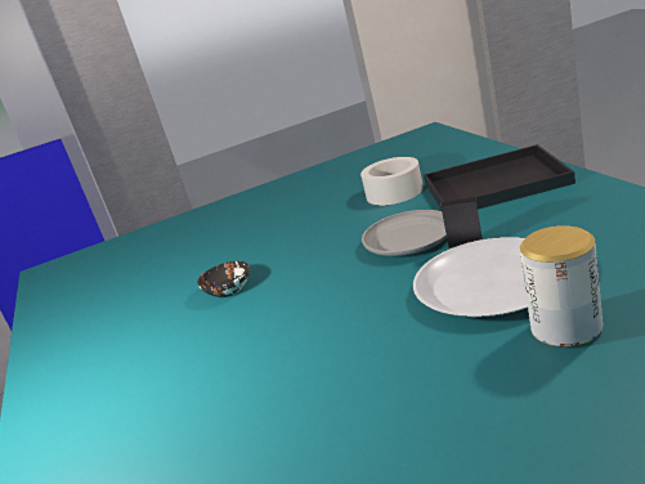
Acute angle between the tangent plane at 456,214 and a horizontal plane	90°
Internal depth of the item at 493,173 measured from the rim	16 mm
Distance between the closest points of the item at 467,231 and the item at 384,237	8 mm
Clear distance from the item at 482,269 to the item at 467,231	9 mm
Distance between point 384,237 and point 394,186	142 mm
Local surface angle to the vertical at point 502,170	89°
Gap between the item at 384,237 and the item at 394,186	89 mm
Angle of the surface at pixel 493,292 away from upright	90°
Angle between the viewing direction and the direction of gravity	67°
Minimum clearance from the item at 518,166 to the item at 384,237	14 mm
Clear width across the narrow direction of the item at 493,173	153 mm
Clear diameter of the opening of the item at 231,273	74 mm
